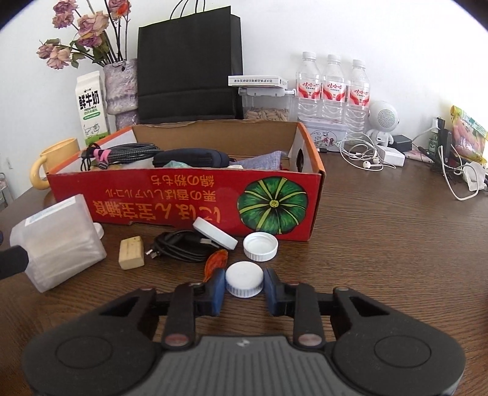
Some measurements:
<question>Determine the physical width of the small white plastic cap near <260, 245>. Measure in inches.</question>
<answer>1.2 inches.</answer>
<question>Identify whichever of the white lid near <244, 277> and the small white plastic cap near <260, 245> lies farther from the camera.</question>
<answer>The small white plastic cap.</answer>
<question>depth from camera for the black paper bag
Measure in inches.</question>
<answer>16.0 inches.</answer>
